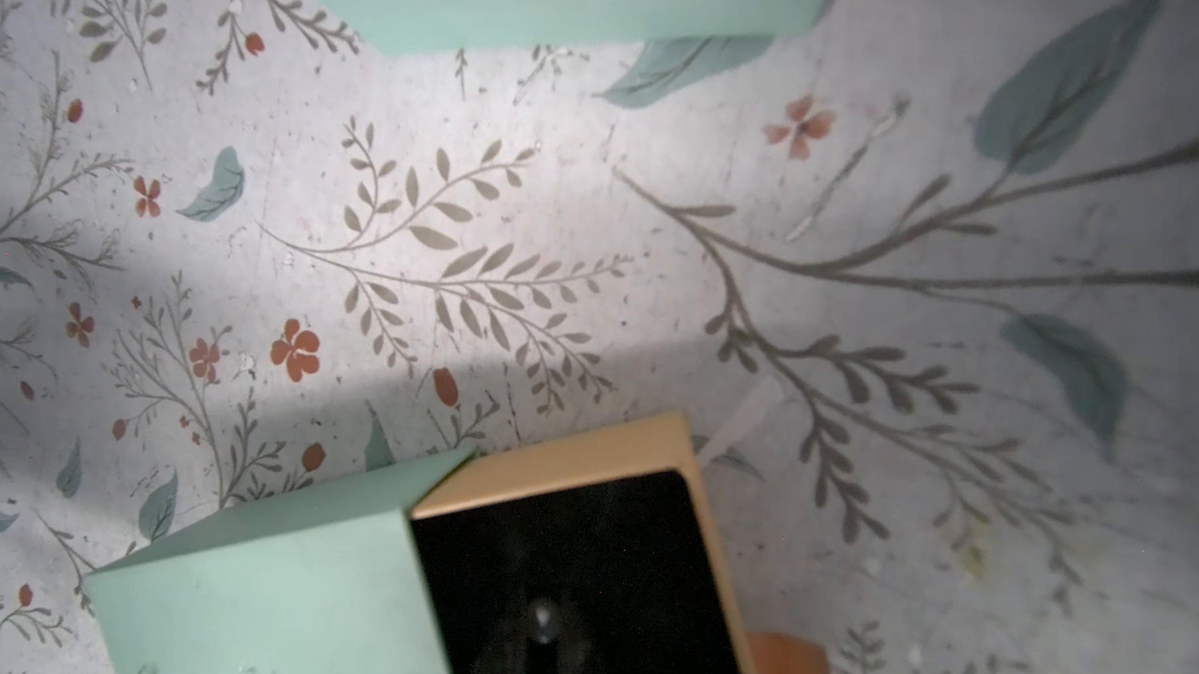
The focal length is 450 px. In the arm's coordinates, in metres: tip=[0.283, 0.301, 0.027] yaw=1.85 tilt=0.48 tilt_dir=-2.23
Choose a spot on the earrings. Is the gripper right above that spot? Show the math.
Earrings: pixel (543, 620)
Going straight down, the gripper lands at: (571, 575)
Error right in the picture ≈ 0.002 m
Error up in the picture ≈ 0.006 m, ignoring height (the point only appears below the landing spot because of the viewpoint)
Picture right, in the arm's axes = (cos(yaw), sin(yaw)) = (cos(1.85), sin(1.85)) = (-0.276, 0.961)
Picture up, in the arm's axes = (-sin(yaw), cos(yaw)) = (-0.961, -0.276)
Move = error right * picture right + error up * picture up = 0.002 * (-0.276, 0.961) + 0.006 * (-0.961, -0.276) = (-0.006, 0.000) m
New position = tip + move = (0.283, 0.301) + (-0.006, 0.000) = (0.277, 0.301) m
Length of the move = sqrt((-0.006)^2 + 0.000^2) = 0.006 m
Lined up (within 0.02 m)? 0.006 < 0.02, so yes
